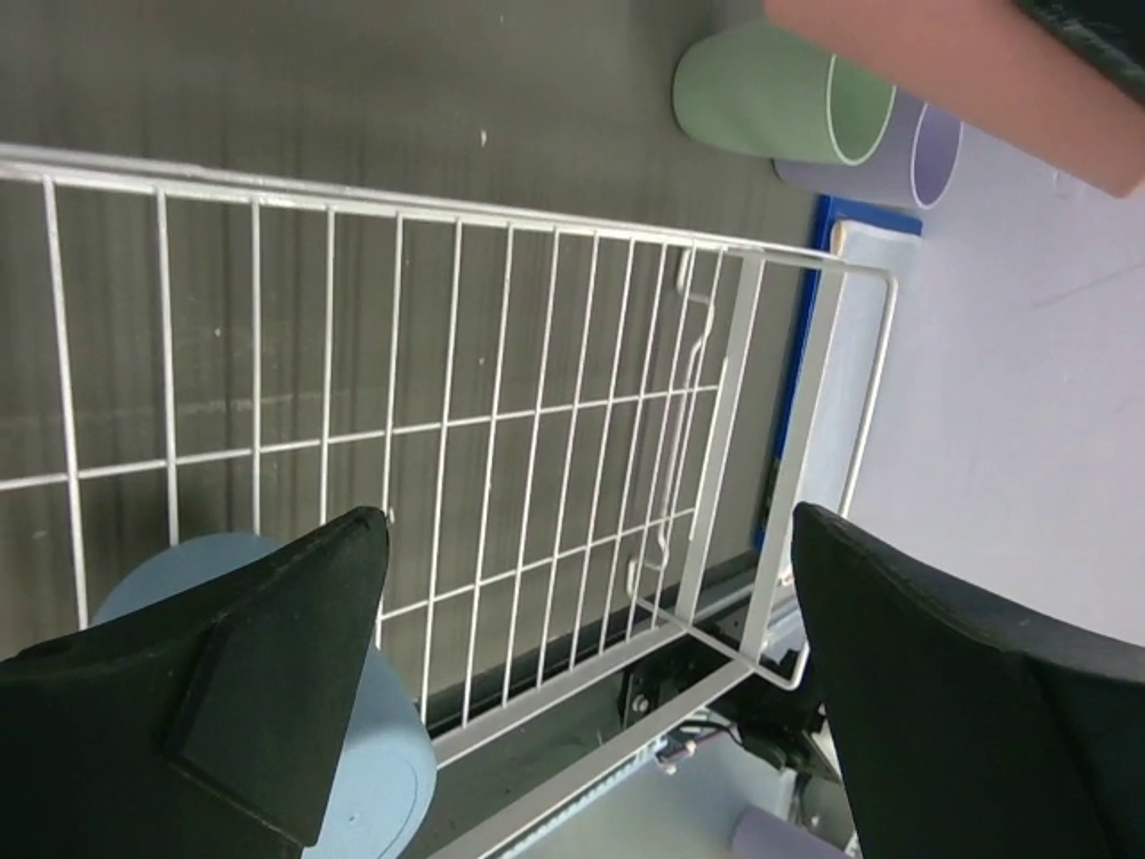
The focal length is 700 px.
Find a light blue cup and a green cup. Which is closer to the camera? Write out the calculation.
Light blue cup: pixel (387, 768), depth ~ 18.1 cm
Green cup: pixel (757, 90), depth ~ 35.9 cm
Compare the depths: 18.1 < 35.9
Closer: light blue cup
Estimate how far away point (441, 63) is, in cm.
29.8
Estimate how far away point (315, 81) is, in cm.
26.4
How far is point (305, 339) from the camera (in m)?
0.29
